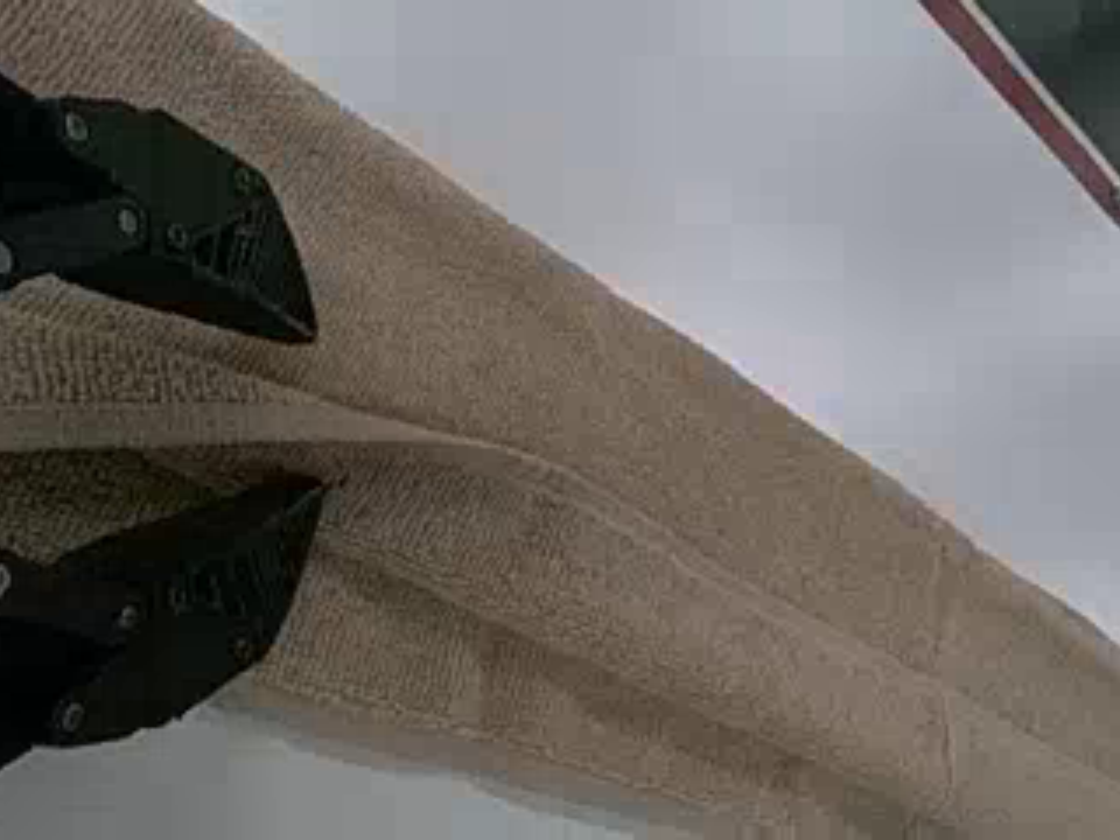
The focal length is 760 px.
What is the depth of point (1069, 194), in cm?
55.6
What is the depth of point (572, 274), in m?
0.252
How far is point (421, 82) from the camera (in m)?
0.254
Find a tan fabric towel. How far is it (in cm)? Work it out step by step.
Pixel: (642, 614)
Edge pixels: (402, 752), (682, 341)
Size in pixels = √((682 − 402)² + (752 − 341)²) = 497 px
Actual size ≈ 16.1 cm
Depth = focal length × actual size / size in pixels = 760 × 16.1 / 497 = 24.6 cm
